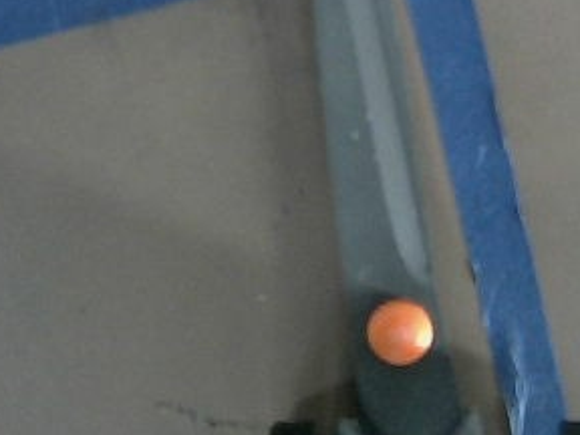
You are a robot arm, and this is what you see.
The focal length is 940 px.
- sensor-to-point at [413, 288] distance: 147 mm
- the point at [37, 192] z distance from camera: 150 mm
- 3D distance between the point at [413, 288] and the point at [37, 192]: 60 mm
- the point at [83, 411] depth value: 157 mm
- viewer distance to the point at [391, 278]: 148 mm
